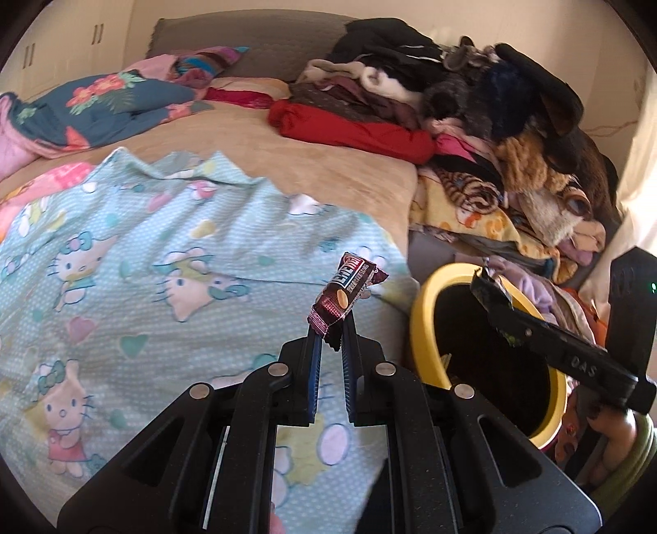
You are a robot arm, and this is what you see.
camera-to-dark red candy-bar wrapper located at (x=344, y=293) distance: 0.113 metres
camera-to-blue cartoon-print blanket located at (x=143, y=254) distance: 0.224 metres
camera-to-point at (x=426, y=241) distance: 0.795 metres
camera-to-point at (x=198, y=89) distance: 0.812 metres
camera-to-point at (x=336, y=390) distance: 0.186 metres
